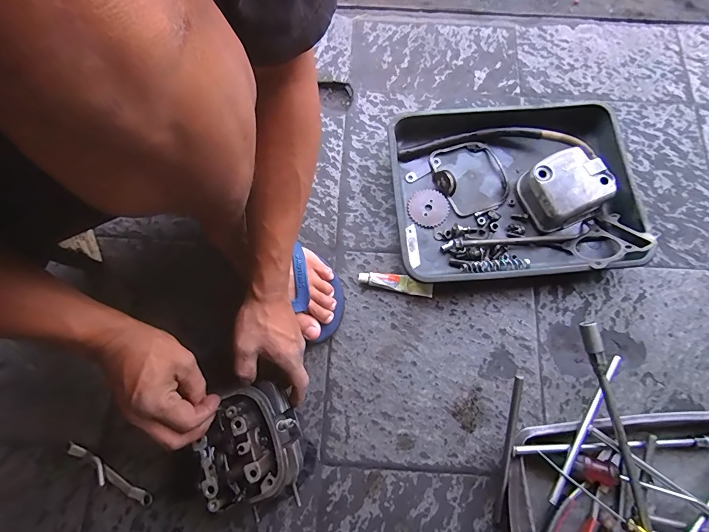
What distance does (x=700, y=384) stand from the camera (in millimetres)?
499

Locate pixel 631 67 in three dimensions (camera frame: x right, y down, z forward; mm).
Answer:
(499, -358, 650)

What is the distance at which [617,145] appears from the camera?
0.56 meters

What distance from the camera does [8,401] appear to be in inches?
19.53

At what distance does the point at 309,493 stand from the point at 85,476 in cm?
29.3

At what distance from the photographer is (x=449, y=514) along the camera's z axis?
46.4 centimetres

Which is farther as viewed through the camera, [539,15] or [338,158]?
[539,15]

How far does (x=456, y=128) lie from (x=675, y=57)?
0.45m

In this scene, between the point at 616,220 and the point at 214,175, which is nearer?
the point at 214,175

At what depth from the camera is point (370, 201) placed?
585 mm

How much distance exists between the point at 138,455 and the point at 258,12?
0.53 metres

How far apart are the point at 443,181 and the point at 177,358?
44.1 cm

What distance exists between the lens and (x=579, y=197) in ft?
1.70

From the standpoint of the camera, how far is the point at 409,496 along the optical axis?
1.540 ft

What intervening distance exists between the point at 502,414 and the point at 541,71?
23.28 inches

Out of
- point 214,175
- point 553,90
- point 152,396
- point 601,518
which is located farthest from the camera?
point 553,90

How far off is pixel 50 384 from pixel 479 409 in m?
0.59

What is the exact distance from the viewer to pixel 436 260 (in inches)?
21.81

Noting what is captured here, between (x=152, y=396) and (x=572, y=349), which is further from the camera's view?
(x=572, y=349)

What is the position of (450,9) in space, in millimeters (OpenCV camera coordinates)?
(192, -513, 724)

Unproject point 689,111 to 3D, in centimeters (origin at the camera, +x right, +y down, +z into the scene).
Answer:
(57.5, -26.4, 62.0)

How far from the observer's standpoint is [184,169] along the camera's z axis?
0.20 meters

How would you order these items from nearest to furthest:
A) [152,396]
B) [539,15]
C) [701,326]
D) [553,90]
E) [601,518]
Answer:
[152,396] < [601,518] < [701,326] < [553,90] < [539,15]
